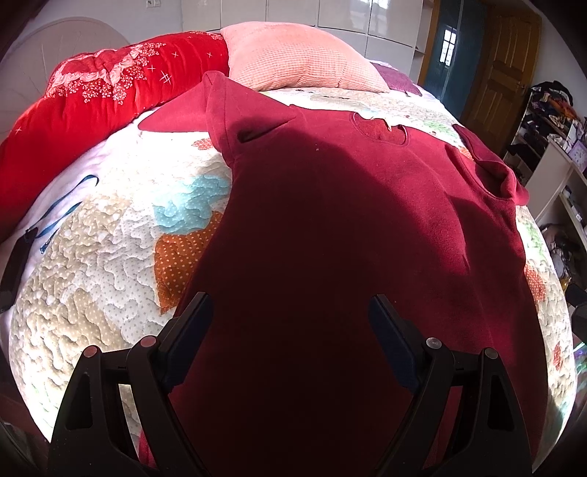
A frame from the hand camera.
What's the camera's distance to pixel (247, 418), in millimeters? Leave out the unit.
96
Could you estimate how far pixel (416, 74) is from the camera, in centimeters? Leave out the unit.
172.7
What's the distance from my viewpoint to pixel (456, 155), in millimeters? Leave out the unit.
281
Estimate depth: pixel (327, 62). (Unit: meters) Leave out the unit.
0.399
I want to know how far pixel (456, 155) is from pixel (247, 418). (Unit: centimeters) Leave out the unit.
42.6
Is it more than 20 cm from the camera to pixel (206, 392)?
no
